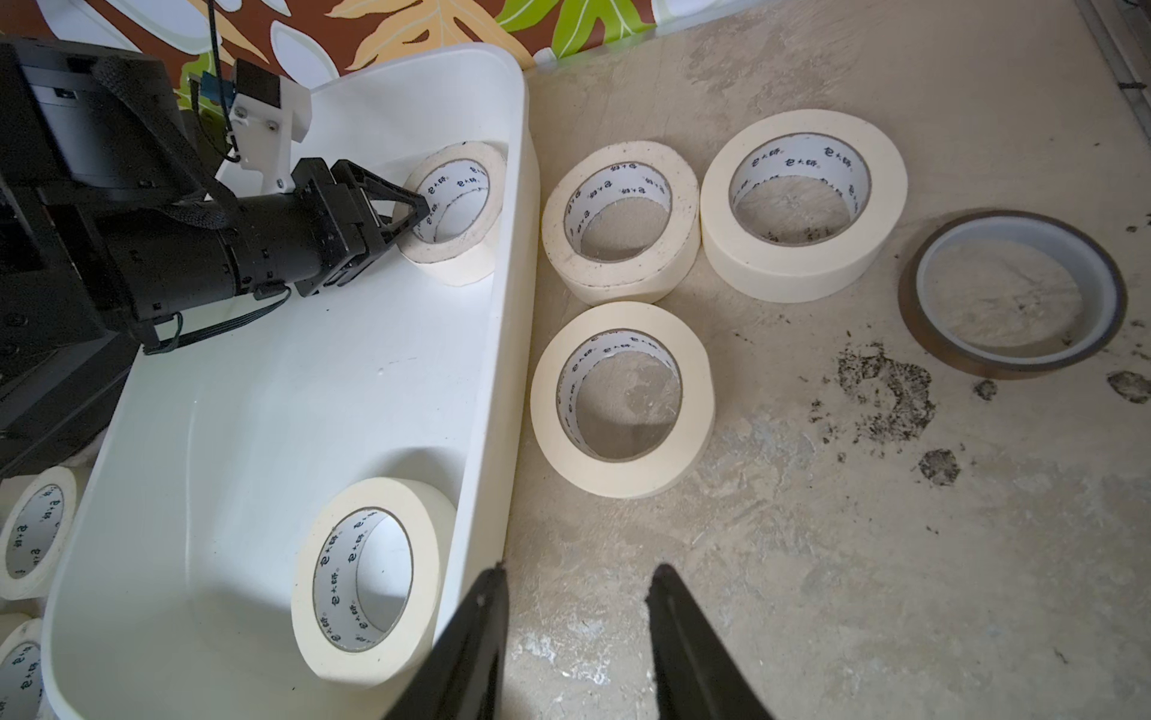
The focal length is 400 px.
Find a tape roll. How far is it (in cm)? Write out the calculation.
Pixel: (825, 146)
Edges: (799, 110), (810, 300)
Span in the image = sqrt((810 - 799)^2 + (300 - 110)^2) = 190 px
Physical span: about 12.2 cm
Depth = focal length * physical span / span in the image = 400 * 12.2 / 190 = 25.7 cm
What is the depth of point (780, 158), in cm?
28.6
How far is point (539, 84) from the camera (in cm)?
41.6
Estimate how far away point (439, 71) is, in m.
0.339
